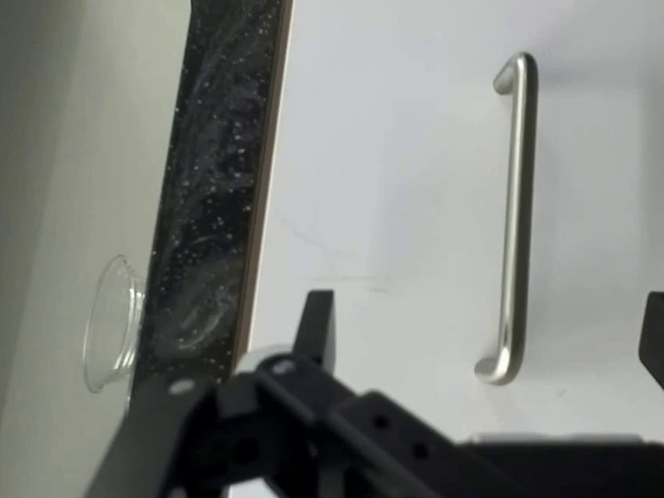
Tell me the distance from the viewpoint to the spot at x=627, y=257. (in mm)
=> Close to 187 millimetres.
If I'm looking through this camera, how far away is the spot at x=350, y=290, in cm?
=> Roughly 18.9 centimetres.
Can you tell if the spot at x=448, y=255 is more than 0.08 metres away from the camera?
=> yes
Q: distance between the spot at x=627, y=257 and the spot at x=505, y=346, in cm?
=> Looks like 6.6 centimetres.
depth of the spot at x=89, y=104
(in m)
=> Approximately 0.839 metres.
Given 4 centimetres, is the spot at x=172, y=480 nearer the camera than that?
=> no
